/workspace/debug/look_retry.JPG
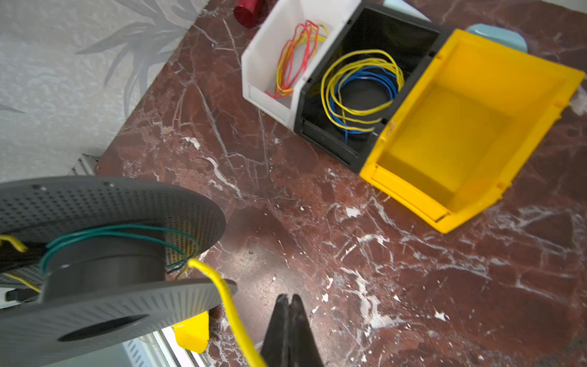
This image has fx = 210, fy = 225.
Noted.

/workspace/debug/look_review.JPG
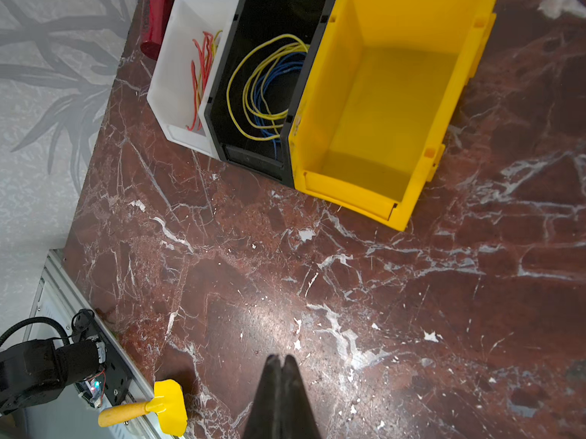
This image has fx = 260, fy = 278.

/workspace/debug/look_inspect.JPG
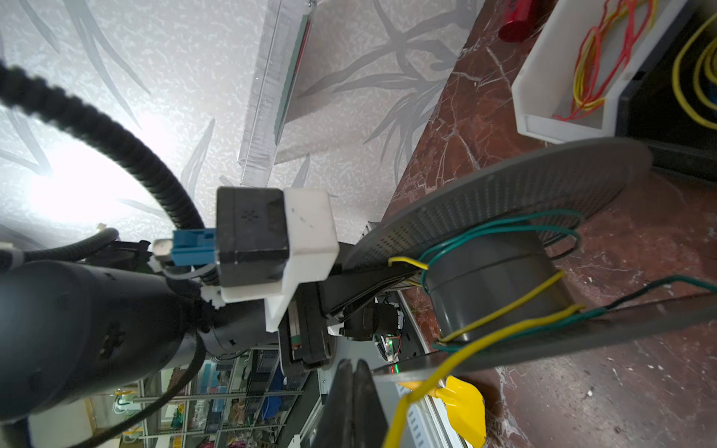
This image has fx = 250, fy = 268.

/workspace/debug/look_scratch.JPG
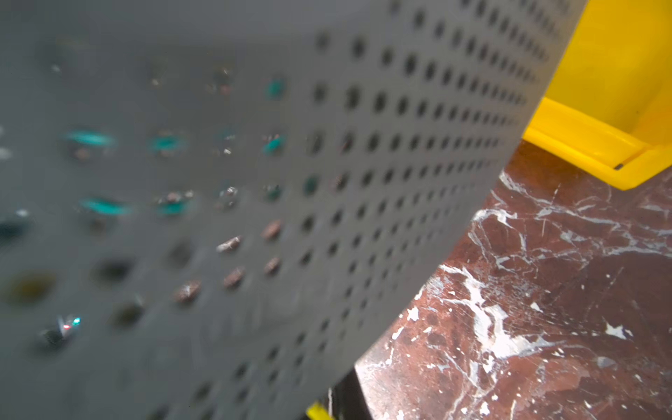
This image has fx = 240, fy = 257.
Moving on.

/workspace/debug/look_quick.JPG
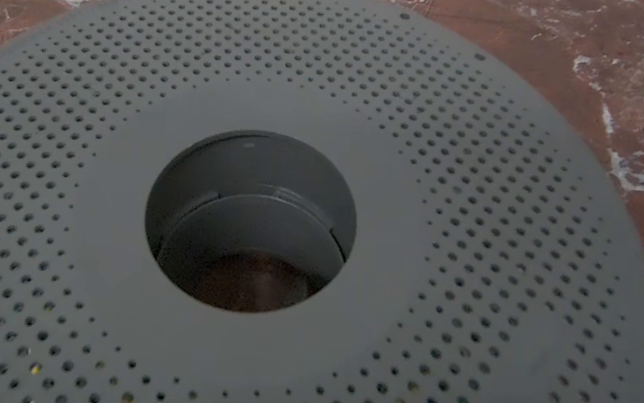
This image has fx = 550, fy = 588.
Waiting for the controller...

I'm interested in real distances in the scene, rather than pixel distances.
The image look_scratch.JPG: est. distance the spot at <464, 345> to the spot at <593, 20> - 288 millimetres.
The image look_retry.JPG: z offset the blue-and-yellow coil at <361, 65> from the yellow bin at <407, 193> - 51 millimetres.
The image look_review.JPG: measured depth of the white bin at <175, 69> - 358 millimetres.
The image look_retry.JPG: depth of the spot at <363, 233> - 302 millimetres.
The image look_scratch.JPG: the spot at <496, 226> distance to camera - 208 millimetres.
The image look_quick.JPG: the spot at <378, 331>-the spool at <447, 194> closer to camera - The spot at <378, 331>.
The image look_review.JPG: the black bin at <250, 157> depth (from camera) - 306 millimetres.
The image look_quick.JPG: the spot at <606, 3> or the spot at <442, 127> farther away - The spot at <606, 3>.
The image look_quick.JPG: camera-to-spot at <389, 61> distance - 185 millimetres.
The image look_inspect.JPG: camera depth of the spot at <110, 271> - 124 millimetres.
